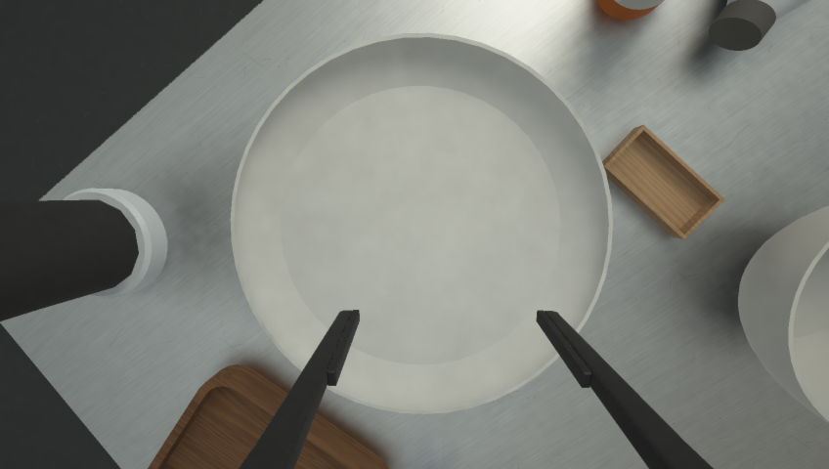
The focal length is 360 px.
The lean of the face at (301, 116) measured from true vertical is 59 degrees.
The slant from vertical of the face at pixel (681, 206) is 90 degrees.
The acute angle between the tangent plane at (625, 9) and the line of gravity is 1 degree.
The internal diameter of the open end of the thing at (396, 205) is 11 inches.
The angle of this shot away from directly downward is 7 degrees.
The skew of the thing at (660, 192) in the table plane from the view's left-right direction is 42 degrees.
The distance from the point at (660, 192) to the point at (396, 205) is 8 inches.
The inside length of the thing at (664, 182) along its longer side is 3 inches.
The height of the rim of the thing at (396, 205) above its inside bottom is 1 inch.
